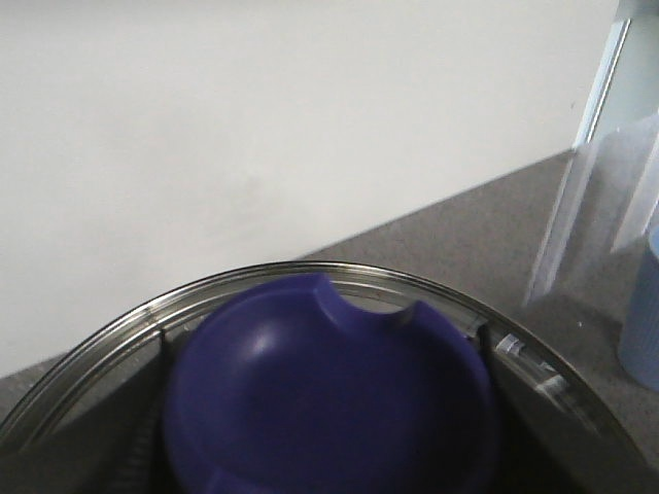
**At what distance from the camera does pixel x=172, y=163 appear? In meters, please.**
0.371 m

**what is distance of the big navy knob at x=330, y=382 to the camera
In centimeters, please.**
10.3 cm

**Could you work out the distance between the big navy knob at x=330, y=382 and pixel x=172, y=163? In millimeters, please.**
302 mm

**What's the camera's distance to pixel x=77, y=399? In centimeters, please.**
8.1 cm

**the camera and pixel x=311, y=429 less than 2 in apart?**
no

